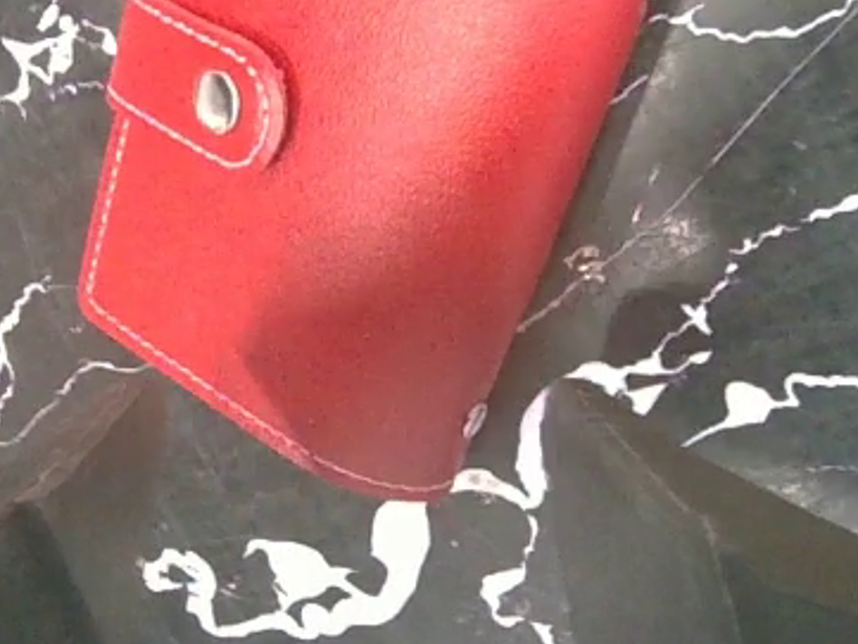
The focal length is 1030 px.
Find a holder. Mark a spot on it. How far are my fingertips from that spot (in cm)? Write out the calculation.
Where the fingertips would meet: pixel (352, 399), depth ≈ 14.9 cm
Holder: pixel (379, 91), depth ≈ 14.6 cm
Ahead = object depth − fingertip depth = 14.6 − 14.9 = -0.3 cm
Right of the fingertips ≈ 0.4 cm
Down from the fingertips ≈ -4.4 cm
Total distance = √(ahead² + right² + down²) = √((-0.3)² + 0.4² + (-4.4)²) = 4.4 cm
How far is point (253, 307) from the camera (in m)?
0.166
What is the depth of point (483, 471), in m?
0.181
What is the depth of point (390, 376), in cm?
15.9
